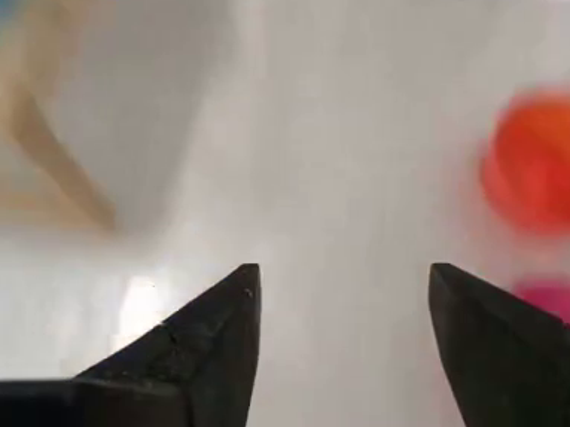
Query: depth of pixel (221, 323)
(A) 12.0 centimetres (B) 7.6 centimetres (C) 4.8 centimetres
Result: B
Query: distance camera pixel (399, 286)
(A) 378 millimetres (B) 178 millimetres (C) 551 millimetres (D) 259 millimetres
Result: A
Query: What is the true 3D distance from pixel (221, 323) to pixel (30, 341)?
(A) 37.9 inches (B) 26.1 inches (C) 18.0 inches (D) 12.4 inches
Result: D
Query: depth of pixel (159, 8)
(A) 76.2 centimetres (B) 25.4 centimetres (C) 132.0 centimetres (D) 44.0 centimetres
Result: D
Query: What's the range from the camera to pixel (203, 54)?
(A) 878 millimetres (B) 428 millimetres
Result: B
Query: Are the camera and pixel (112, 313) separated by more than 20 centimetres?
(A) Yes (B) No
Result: A
